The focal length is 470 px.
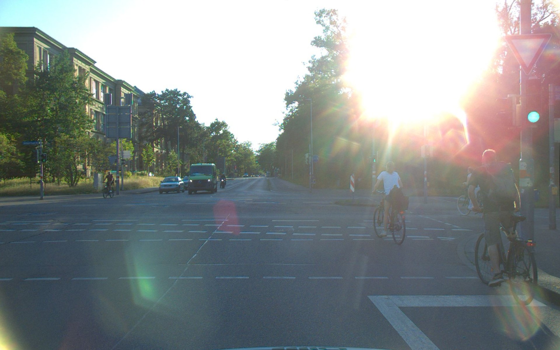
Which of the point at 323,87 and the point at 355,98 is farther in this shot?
the point at 323,87

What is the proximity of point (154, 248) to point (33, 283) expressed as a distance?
3164 mm

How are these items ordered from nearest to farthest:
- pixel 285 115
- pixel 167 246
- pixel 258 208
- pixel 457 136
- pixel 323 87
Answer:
pixel 167 246, pixel 258 208, pixel 457 136, pixel 323 87, pixel 285 115

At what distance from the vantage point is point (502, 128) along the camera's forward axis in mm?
36804

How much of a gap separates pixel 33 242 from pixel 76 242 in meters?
1.12

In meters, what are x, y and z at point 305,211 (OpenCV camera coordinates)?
(0.82, 1.50, 18.76)

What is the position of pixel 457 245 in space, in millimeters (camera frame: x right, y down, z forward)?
(3684, 1492, 10044)

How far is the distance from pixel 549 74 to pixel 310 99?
2122 centimetres

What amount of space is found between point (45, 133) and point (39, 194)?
23.6 feet

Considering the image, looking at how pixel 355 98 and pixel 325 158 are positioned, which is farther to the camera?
pixel 325 158

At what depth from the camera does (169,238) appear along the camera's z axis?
11.1 meters

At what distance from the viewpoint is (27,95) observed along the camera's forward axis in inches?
1639

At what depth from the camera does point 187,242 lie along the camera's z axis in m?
10.4

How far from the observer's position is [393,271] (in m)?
7.43

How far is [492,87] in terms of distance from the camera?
46.9 m

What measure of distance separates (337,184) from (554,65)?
20104 millimetres

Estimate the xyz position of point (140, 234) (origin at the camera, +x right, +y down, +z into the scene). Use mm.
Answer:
(-3708, 1517, 12078)

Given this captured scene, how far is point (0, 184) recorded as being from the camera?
3458 cm

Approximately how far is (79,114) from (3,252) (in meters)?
38.7

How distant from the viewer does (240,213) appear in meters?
18.1

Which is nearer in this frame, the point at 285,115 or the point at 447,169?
the point at 447,169

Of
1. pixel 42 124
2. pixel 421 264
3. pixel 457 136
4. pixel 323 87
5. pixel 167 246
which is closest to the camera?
pixel 421 264

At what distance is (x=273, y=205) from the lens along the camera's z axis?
22.0 metres
